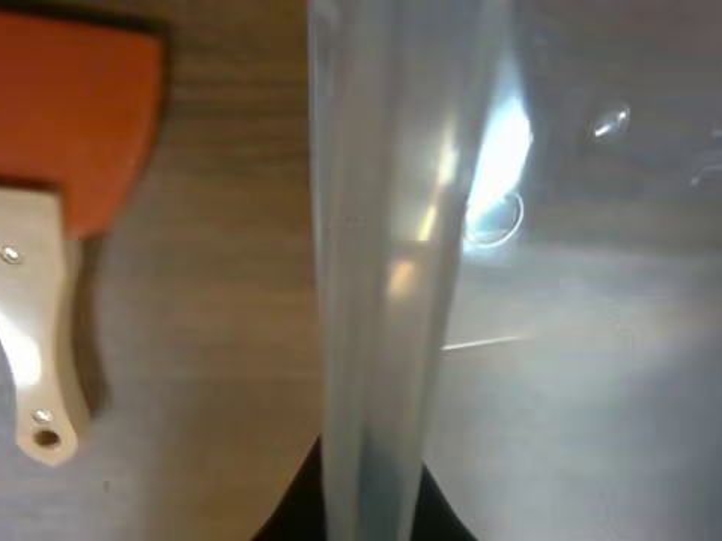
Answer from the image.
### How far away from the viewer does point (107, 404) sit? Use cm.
Approximately 22.3 centimetres.

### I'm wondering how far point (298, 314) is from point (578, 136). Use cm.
I get 12.8 centimetres.

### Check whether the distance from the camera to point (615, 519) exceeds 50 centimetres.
No.

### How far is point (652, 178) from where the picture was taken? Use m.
Around 0.191 metres.

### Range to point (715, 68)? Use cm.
It's about 17.4 centimetres away.

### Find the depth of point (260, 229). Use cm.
Somewhere near 19.0 centimetres.

